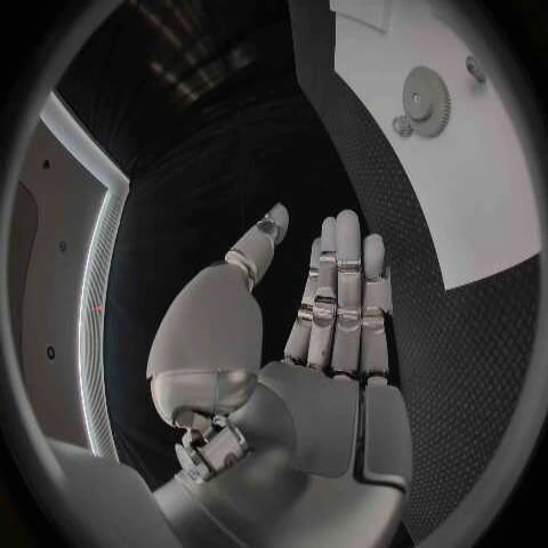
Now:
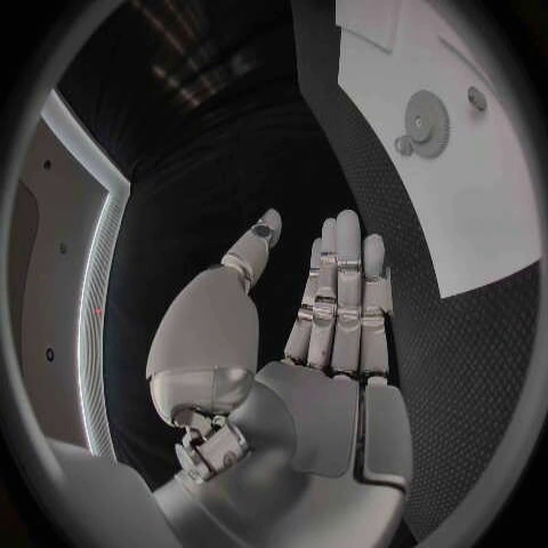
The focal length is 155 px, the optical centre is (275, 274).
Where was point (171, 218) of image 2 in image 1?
[171, 214]
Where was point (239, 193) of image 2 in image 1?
[238, 187]
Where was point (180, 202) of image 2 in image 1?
[180, 197]
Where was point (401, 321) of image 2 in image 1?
[402, 315]
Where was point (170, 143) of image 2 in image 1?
[169, 139]
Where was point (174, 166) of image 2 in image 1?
[173, 161]
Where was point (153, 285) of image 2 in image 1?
[153, 281]
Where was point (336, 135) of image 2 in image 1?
[334, 123]
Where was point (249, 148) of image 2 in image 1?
[248, 142]
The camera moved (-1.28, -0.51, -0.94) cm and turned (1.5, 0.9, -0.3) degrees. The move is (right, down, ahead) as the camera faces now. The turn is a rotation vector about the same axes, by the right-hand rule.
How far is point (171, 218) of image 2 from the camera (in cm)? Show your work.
Match in image 1: (171, 214)
Lens distortion: too large to triangulate
Depth by eye ≈ 87.3 cm
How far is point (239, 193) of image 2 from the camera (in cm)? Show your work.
Match in image 1: (238, 187)
Lens distortion: too large to triangulate
Depth by eye ≈ 80.4 cm
